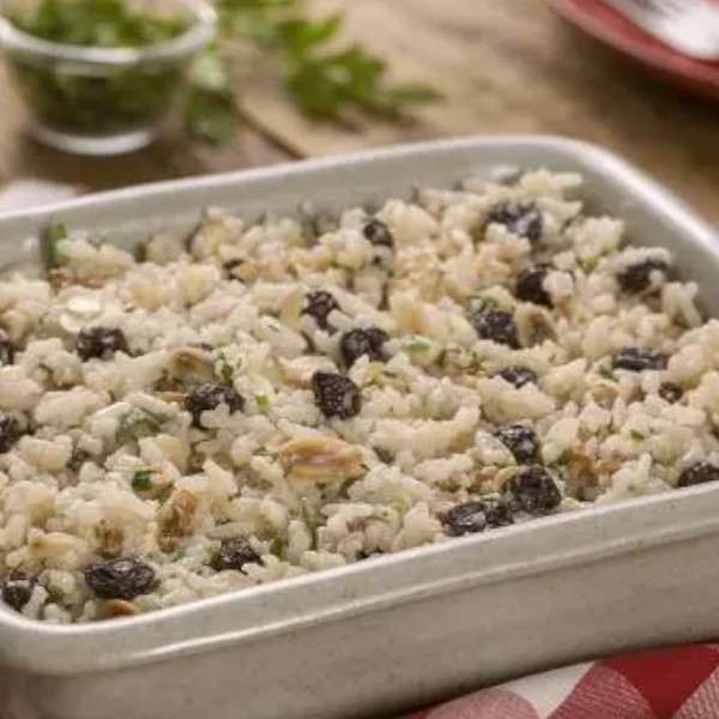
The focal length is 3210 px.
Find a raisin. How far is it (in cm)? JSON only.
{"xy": [120, 578], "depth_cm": 64.0}
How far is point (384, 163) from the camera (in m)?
0.788
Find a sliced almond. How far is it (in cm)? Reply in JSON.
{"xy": [320, 459], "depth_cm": 67.8}
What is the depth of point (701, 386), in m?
0.710
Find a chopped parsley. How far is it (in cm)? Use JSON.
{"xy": [309, 525], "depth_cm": 66.5}
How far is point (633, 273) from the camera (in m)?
0.755
